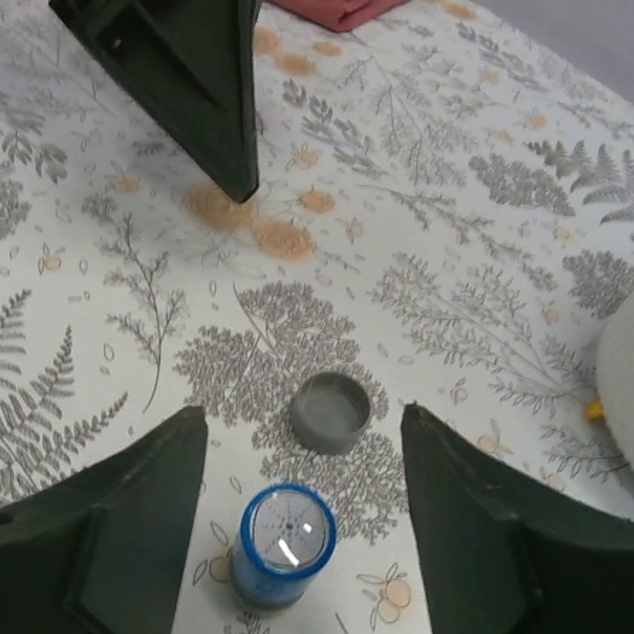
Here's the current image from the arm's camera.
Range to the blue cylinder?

15.4 cm

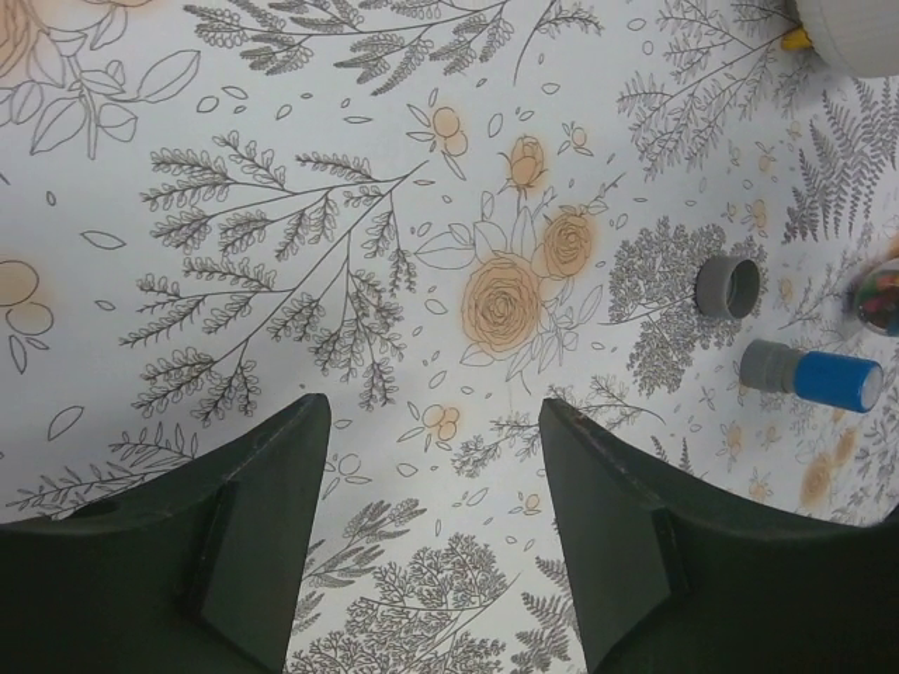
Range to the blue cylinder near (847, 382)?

27.3 cm

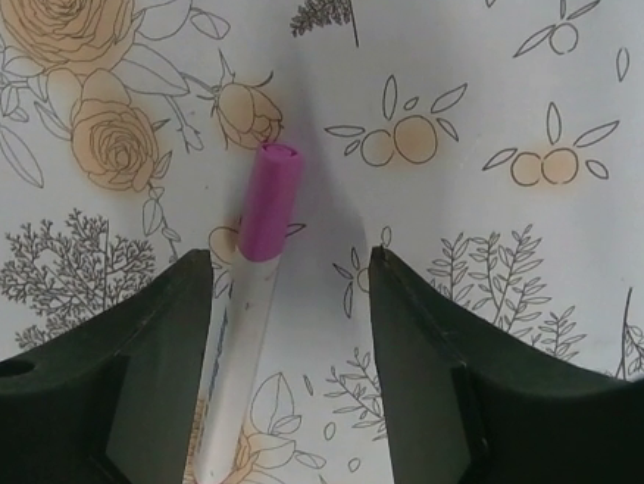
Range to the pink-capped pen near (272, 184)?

15.1 cm

